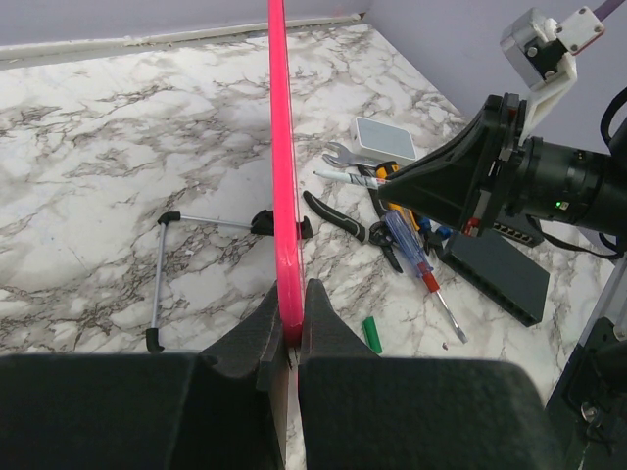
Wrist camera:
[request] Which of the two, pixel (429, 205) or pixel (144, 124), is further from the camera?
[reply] Pixel (144, 124) lies farther out.
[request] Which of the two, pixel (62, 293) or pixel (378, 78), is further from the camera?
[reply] Pixel (378, 78) lies farther out.
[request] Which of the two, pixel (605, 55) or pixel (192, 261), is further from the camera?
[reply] Pixel (605, 55) lies farther out.
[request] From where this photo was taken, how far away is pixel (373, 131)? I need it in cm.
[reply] Maybe 60.3 centimeters.
